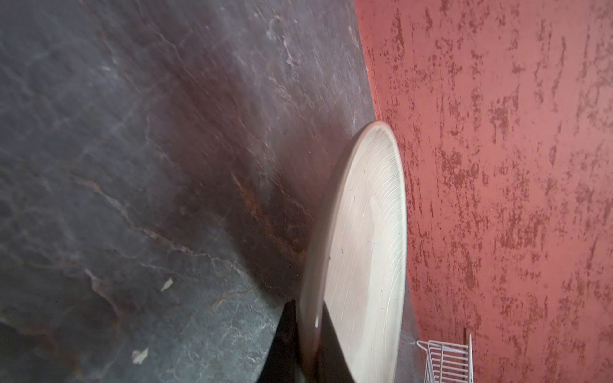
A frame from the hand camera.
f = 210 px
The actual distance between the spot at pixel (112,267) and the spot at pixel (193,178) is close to 5.1 centimetres.
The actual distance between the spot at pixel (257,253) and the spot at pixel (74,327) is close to 9.0 centimetres.
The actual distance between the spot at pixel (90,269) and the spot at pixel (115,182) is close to 3.4 centimetres.
